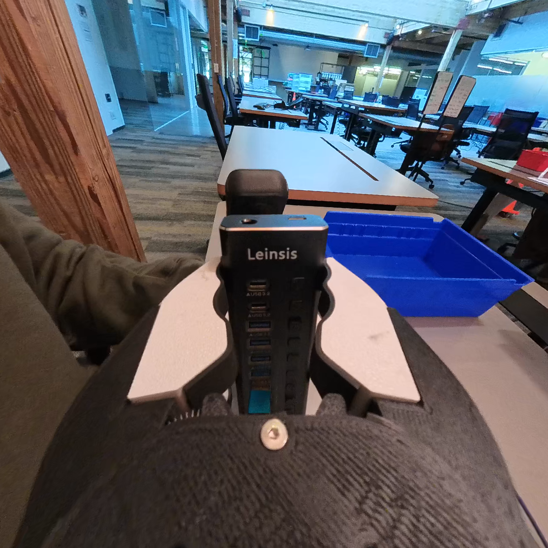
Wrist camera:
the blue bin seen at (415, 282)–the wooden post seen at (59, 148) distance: 0.82 meters
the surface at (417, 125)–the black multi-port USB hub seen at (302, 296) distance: 3.73 meters
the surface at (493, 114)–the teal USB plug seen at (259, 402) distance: 7.41 meters
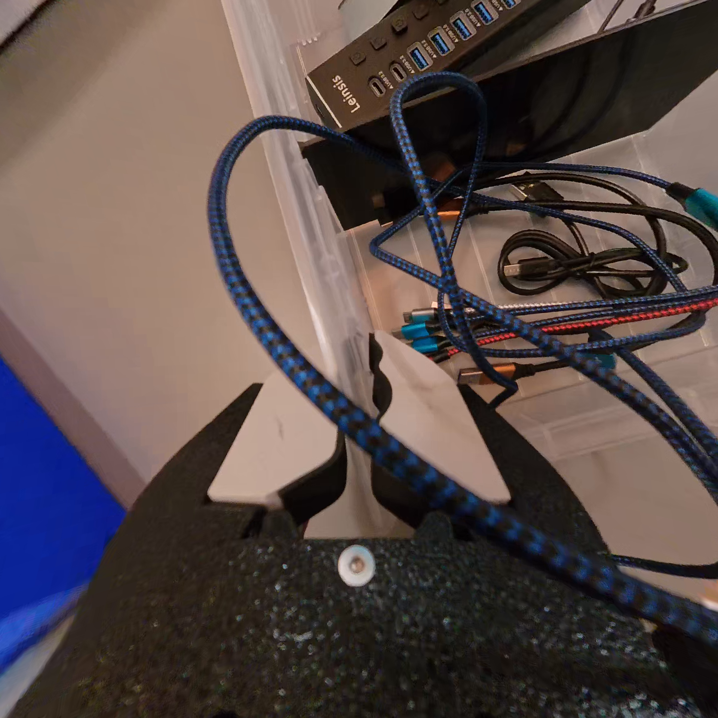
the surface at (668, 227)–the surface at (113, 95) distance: 0.37 meters
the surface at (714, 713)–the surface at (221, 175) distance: 0.33 meters
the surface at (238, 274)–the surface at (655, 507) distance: 0.25 meters
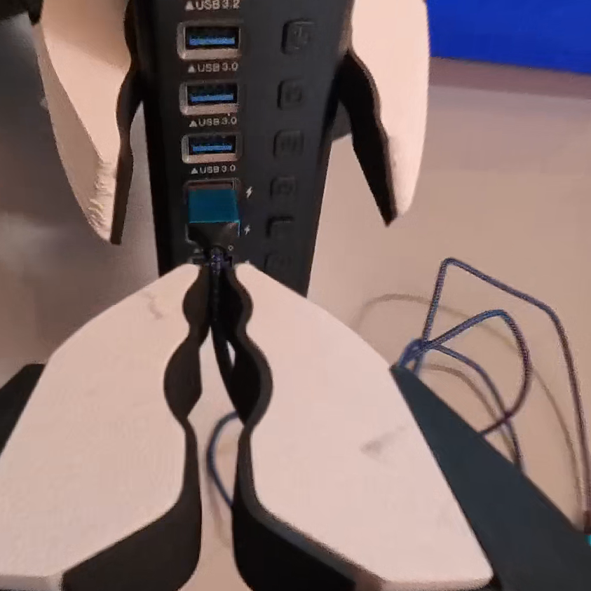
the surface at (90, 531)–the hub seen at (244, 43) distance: 0.11 meters
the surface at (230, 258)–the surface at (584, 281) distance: 0.34 meters
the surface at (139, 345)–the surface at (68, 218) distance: 0.21 meters
